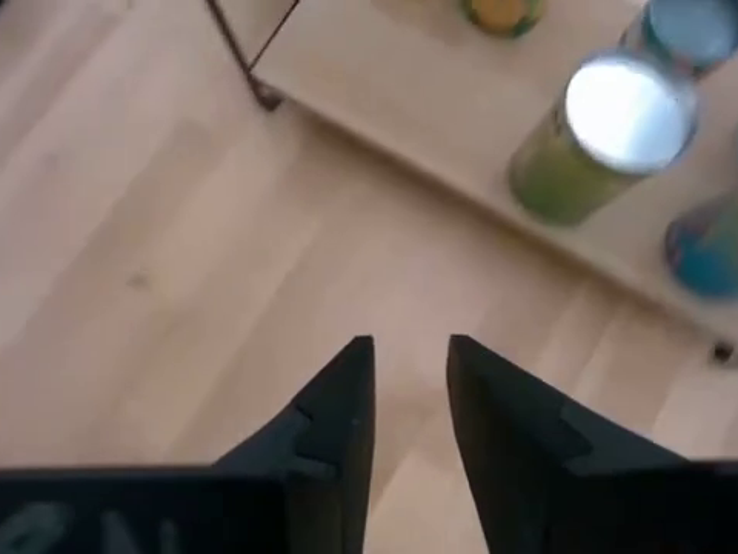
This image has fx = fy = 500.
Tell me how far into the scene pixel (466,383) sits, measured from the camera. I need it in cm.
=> 9.2 centimeters
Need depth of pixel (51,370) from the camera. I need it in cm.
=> 35.4 centimeters
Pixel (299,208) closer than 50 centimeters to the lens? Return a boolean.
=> true
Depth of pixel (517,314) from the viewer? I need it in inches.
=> 14.4 inches
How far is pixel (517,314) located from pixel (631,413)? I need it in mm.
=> 105 millimeters
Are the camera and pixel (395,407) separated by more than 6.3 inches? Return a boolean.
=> true
